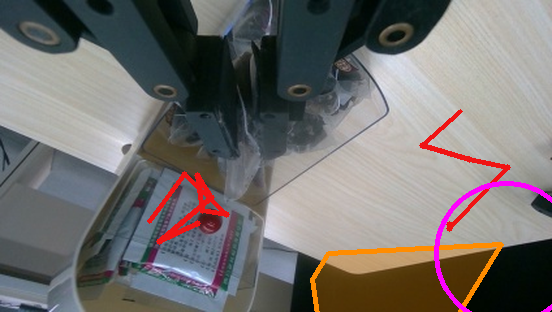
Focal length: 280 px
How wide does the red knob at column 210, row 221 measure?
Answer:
About 1.7 centimetres.
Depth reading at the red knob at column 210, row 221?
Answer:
I'd estimate 19.6 centimetres.
